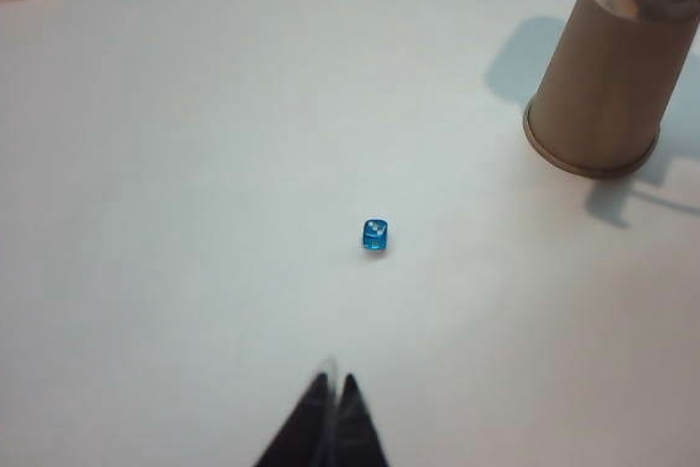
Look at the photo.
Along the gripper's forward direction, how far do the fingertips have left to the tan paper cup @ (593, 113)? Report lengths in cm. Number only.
19.7
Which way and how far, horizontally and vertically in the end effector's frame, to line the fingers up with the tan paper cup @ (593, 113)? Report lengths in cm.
11.1 right, 3.0 down
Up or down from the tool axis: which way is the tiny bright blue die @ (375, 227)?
down
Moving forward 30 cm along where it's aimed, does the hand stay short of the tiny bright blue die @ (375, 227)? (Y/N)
N
